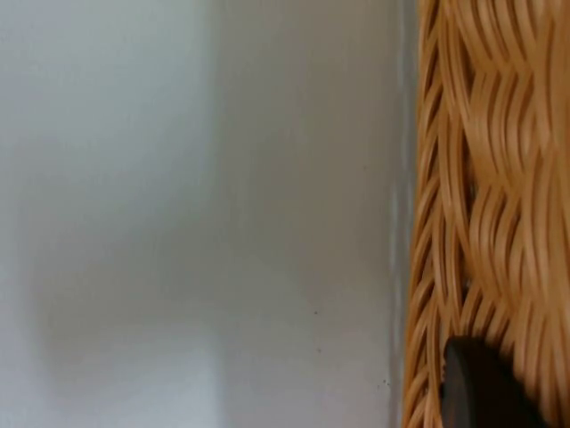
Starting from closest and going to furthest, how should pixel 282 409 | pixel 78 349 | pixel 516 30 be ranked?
pixel 516 30
pixel 78 349
pixel 282 409

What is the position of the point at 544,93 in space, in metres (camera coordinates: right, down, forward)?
(0.040, -0.021, 0.087)

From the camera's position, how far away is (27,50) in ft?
0.343

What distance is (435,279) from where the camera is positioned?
12.3cm

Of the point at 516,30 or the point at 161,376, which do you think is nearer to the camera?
the point at 516,30

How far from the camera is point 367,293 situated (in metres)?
0.150

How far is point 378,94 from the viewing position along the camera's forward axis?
144 millimetres

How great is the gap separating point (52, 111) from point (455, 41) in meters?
0.081

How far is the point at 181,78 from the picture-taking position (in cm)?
12.0

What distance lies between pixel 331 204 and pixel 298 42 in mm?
41

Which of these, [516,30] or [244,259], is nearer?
[516,30]

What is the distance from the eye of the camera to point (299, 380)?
143 mm

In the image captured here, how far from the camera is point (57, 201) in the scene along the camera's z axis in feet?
0.363

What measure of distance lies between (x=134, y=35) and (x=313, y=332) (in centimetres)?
8.3

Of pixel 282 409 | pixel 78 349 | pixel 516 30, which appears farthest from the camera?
pixel 282 409

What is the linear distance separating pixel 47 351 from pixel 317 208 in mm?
70

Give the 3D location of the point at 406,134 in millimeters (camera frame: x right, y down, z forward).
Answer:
(32, -24, 149)

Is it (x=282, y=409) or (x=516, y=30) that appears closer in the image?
(x=516, y=30)

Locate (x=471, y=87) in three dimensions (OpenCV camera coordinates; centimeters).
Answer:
(3.6, -2.7, 10.9)

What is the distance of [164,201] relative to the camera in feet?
0.397

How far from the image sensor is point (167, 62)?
0.118m

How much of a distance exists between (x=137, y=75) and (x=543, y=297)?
8.8 cm

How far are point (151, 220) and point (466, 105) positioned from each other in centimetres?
7.0
